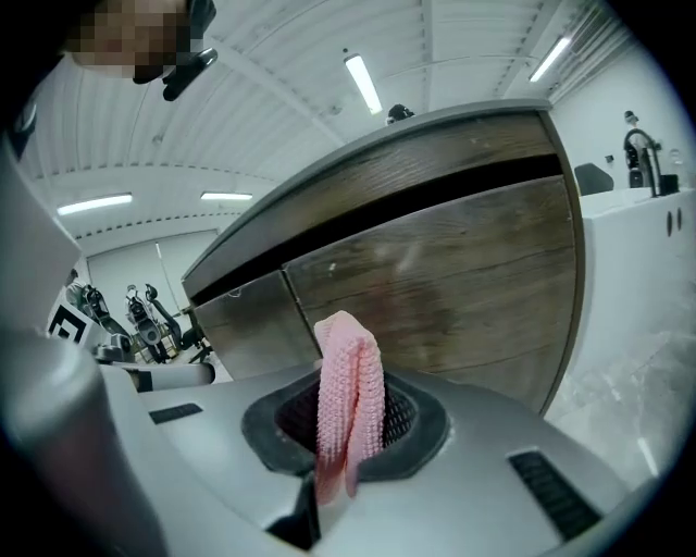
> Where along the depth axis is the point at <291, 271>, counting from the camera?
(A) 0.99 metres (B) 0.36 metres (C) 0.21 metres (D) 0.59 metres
C
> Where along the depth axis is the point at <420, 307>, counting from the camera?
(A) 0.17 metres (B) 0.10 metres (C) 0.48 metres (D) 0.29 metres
A
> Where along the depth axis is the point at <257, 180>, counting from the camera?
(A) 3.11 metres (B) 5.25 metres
A
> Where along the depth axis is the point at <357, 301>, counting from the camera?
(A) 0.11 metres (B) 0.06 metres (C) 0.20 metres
C
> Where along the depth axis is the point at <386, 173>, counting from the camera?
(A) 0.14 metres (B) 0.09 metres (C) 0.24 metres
A
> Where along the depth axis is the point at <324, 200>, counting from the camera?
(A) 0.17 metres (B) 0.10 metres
A
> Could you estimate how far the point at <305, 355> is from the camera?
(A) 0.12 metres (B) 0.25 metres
B
